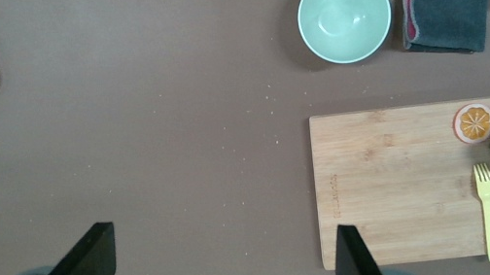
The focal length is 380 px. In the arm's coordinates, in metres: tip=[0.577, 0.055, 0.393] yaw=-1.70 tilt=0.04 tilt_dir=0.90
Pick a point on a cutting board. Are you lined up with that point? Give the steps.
Cutting board: pixel (393, 167)
Where the gripper would land: (254, 112)
Offset right in the image ≈ 0.202 m
Offset up in the image ≈ -0.083 m
Image right, in the arm's axes = (cos(yaw), sin(yaw)) = (cos(-1.70), sin(-1.70)) = (-0.129, -0.992)
Image up, in the arm's axes = (-sin(yaw), cos(yaw)) = (0.992, -0.129)
Move = offset right × image right + offset up × image up = 0.202 × (-0.129, -0.992) + (-0.083) × (0.992, -0.129) = (-0.108, -0.190) m
New position = tip + move = (0.577, 0.055) + (-0.108, -0.190) = (0.469, -0.135) m
Length of the move = √((-0.108)² + (-0.190)²) = 0.219 m
Lined up (within 0.02 m)? 0.219 ≥ 0.02, so no
